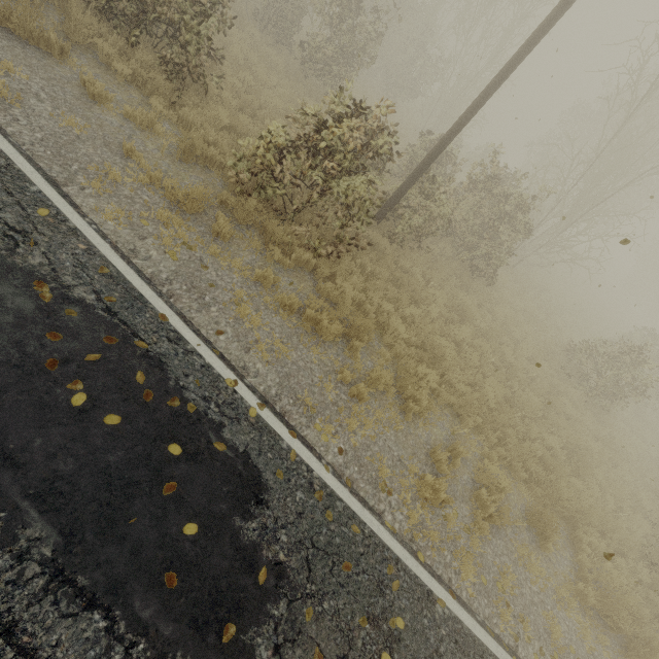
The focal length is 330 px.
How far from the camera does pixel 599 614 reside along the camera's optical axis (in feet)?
21.4

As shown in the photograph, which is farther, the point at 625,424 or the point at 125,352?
the point at 625,424

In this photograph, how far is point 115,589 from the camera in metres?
2.85

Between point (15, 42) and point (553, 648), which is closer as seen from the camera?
point (553, 648)

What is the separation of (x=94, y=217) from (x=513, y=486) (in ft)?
31.7

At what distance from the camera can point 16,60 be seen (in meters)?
5.89

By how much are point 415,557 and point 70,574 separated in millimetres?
4234

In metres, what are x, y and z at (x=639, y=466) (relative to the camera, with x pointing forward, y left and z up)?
(12.27, -11.56, -5.12)

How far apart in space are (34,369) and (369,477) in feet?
15.1

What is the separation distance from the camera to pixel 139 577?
298 cm

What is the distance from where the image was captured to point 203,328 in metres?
5.02

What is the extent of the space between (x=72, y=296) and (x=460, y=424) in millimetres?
7634

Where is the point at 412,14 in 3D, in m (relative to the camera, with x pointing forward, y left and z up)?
(21.73, -5.47, 20.75)

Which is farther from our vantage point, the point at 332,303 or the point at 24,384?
the point at 332,303

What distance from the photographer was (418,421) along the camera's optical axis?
677cm

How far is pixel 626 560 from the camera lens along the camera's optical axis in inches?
329

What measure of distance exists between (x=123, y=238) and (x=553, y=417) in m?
12.0

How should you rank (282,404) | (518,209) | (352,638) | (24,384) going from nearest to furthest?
(24,384) < (352,638) < (282,404) < (518,209)

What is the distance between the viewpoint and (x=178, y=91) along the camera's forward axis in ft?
26.9

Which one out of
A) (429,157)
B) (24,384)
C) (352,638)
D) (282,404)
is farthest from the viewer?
(429,157)

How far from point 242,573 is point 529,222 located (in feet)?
44.1

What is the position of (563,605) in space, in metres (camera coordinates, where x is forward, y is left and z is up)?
(6.21, -4.41, -5.21)

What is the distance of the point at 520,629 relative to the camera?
17.6 ft
